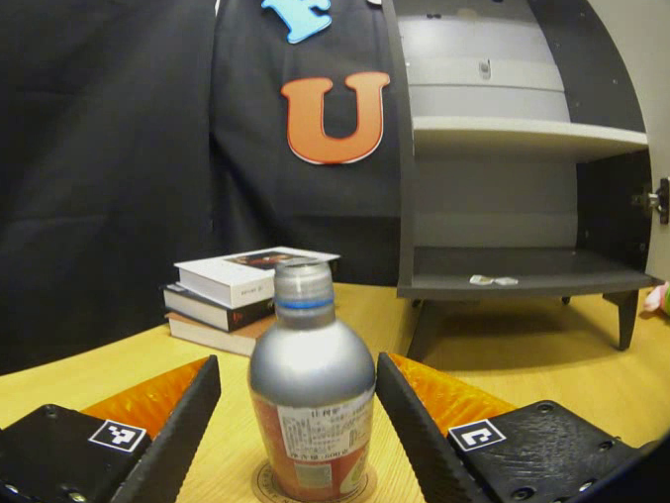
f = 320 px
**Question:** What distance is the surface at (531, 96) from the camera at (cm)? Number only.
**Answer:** 46.6

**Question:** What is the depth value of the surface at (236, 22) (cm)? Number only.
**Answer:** 77.4

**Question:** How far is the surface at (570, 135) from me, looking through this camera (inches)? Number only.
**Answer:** 10.1

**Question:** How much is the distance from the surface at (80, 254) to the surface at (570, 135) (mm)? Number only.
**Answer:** 954

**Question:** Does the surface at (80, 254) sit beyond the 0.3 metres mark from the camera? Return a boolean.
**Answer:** true

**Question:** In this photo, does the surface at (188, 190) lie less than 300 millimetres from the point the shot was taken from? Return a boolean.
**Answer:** false

